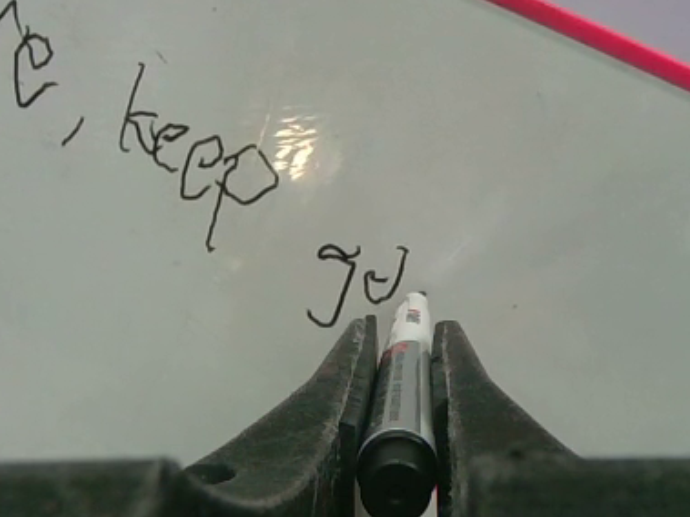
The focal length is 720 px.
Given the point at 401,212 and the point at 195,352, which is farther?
the point at 195,352

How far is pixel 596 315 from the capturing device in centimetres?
20.2

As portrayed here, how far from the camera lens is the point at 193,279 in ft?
0.794

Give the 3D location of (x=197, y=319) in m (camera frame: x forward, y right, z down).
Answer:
(0.246, -0.048, 0.020)

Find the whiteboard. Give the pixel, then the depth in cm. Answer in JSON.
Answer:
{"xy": [618, 277], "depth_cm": 19.7}

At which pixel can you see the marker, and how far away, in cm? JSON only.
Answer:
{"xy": [401, 395], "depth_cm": 10.8}

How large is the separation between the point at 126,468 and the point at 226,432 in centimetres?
22.4

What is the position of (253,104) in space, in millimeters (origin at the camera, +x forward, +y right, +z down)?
(219, -27, -46)

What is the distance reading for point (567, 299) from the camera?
8.01 inches

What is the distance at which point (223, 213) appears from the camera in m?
0.232

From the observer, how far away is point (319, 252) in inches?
8.86

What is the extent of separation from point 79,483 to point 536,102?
0.580 ft

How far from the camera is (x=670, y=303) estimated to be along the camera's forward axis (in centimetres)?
19.4

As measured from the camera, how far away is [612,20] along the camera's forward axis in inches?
20.80

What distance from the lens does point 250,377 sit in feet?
0.805

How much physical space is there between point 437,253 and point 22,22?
0.150 meters

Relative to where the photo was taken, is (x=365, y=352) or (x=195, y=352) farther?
(x=195, y=352)

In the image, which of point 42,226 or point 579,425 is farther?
point 42,226

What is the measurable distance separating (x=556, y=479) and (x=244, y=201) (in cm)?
20.2
